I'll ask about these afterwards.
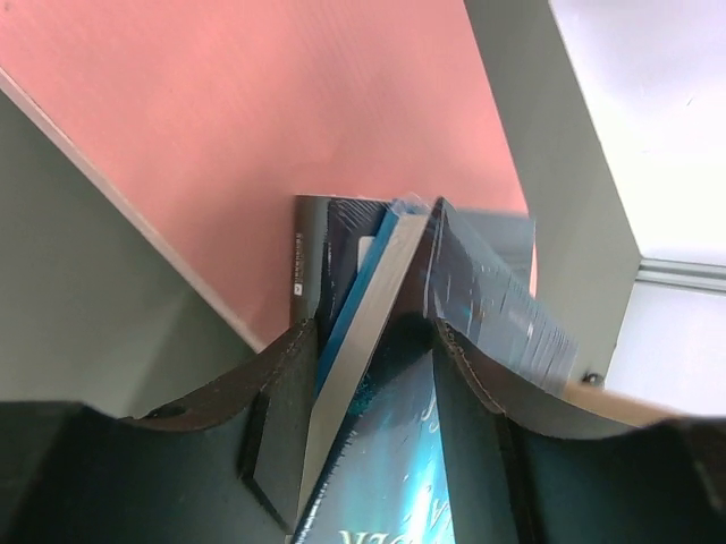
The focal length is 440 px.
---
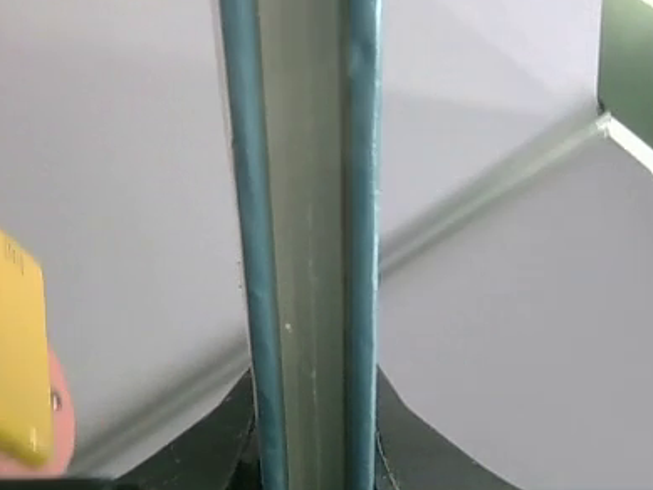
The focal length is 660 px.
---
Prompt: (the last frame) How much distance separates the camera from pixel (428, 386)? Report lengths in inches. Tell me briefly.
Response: The z-distance from the camera to pixel (428, 386) is 28.8 inches.

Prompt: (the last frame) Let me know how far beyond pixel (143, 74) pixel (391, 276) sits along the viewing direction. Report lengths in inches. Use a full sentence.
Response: Along the optical axis, pixel (391, 276) is offset behind pixel (143, 74) by 11.7 inches.

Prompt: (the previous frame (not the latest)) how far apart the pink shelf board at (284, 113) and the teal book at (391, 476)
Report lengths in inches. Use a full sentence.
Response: As the crow flies, the pink shelf board at (284, 113) to the teal book at (391, 476) is 5.0 inches.

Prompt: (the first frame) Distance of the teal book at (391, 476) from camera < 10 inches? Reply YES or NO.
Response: YES.

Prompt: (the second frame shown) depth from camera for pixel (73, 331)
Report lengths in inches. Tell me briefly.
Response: Pixel (73, 331) appears at a camera distance of 26.5 inches.

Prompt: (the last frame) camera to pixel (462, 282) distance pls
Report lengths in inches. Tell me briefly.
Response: Pixel (462, 282) appears at a camera distance of 30.8 inches.

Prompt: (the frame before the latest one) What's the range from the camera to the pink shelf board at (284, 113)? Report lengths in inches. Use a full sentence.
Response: As far as I can tell, the pink shelf board at (284, 113) is 6.0 inches from the camera.

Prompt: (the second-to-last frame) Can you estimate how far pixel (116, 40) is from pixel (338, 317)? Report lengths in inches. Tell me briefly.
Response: The distance of pixel (338, 317) from pixel (116, 40) is about 3.8 inches.

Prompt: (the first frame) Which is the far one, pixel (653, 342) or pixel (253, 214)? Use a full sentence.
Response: Of pixel (653, 342) and pixel (253, 214), the more distant from the viewpoint is pixel (653, 342).

